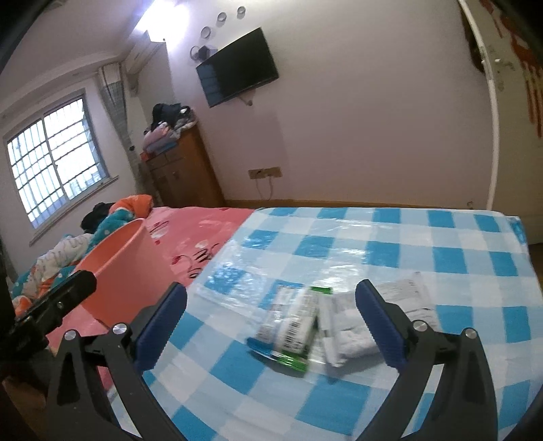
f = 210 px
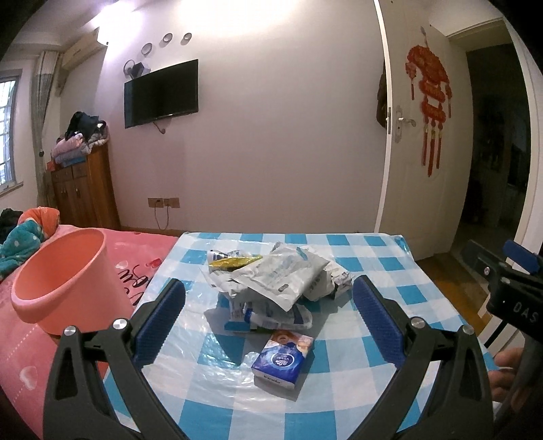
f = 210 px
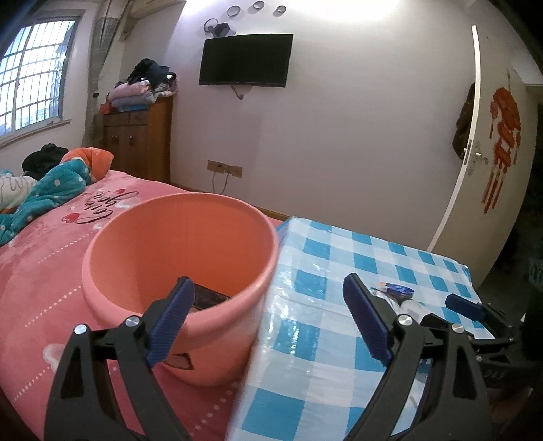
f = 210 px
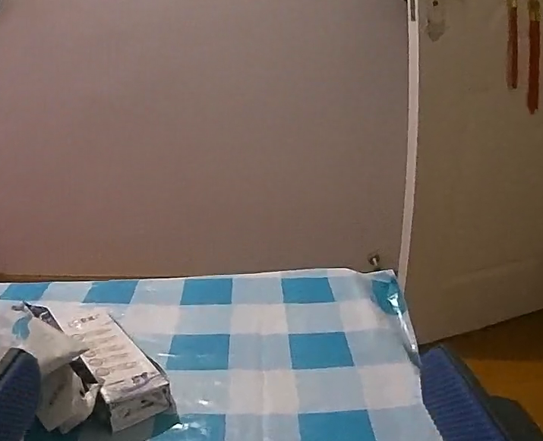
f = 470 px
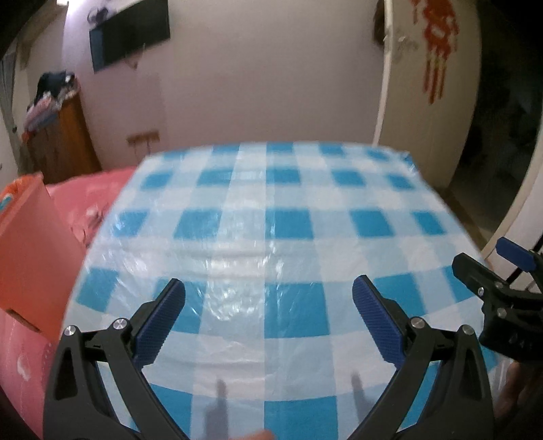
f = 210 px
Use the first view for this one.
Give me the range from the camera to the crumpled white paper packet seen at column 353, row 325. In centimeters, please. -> 17.9cm
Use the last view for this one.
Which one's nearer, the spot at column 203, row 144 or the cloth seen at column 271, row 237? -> the cloth seen at column 271, row 237
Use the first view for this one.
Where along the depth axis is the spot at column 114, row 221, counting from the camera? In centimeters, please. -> 96.5cm
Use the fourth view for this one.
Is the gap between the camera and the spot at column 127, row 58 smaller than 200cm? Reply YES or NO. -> YES
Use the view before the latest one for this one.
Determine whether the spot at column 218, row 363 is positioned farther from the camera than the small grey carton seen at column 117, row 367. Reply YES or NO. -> YES
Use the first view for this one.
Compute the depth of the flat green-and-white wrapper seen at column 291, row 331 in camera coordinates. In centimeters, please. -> 19.6cm
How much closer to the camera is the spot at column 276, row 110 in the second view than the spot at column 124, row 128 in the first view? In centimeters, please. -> 68.8cm
